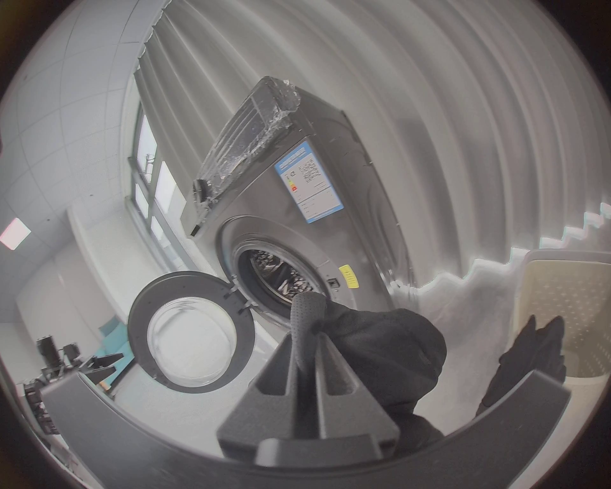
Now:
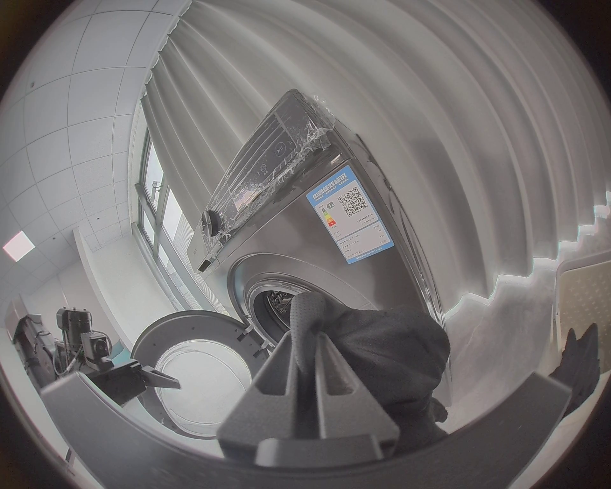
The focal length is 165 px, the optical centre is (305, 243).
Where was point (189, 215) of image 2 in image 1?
[182, 184]
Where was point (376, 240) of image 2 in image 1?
[329, 203]
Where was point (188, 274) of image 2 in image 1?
[179, 242]
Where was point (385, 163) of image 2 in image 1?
[367, 140]
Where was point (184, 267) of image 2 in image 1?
[175, 237]
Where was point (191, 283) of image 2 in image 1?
[182, 251]
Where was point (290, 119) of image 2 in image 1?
[262, 103]
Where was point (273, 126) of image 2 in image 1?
[249, 108]
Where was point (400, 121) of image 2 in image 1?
[386, 100]
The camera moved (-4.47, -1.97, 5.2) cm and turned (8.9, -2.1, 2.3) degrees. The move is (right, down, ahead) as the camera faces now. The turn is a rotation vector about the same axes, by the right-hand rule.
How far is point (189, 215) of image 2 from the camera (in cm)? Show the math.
In image 1: (182, 184)
Lens distortion: too large to triangulate
Depth by eye ≈ 105.6 cm
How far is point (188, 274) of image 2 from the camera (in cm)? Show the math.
In image 1: (179, 242)
Lens distortion: too large to triangulate
Depth by eye ≈ 223.5 cm
